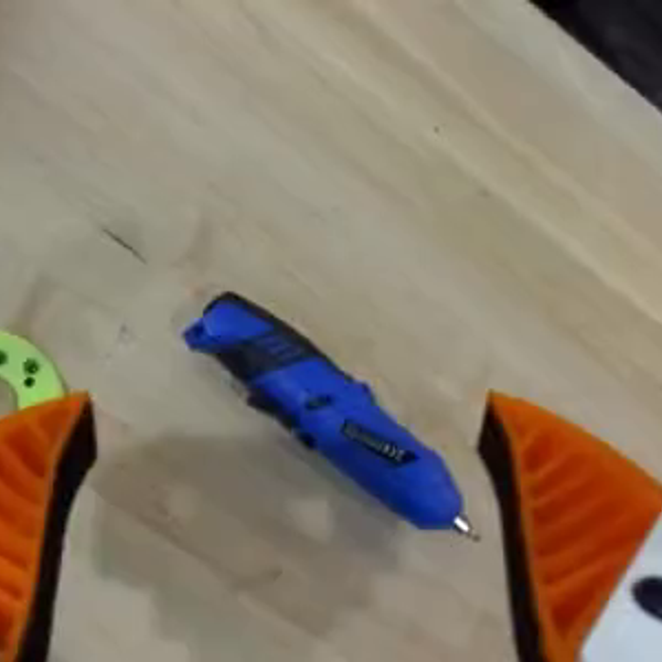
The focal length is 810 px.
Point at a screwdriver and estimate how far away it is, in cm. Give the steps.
Pixel: (323, 420)
Opposite edges: (200, 312), (464, 512)
Span in the image = sqrt((464 - 200)**2 + (512 - 312)**2) = 331 px
Actual span ~ 20.3 cm
Distance = focal length * actual span / span in the image = 810 * 20.3 / 331 = 49.7 cm
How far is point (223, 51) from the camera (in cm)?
53.0
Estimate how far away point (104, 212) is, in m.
0.509
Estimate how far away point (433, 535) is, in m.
0.541
